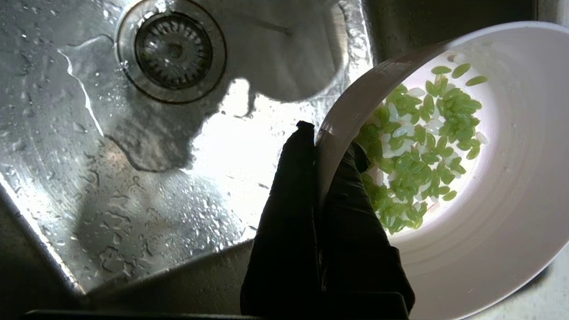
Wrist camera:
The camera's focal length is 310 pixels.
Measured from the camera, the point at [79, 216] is 37.9 cm away.
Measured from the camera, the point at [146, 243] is 41.2 cm away.
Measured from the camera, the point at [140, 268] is 42.0 cm away.
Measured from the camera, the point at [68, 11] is 30.7 cm away.
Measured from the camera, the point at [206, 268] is 44.0 cm away.
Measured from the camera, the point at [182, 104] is 36.6 cm away.
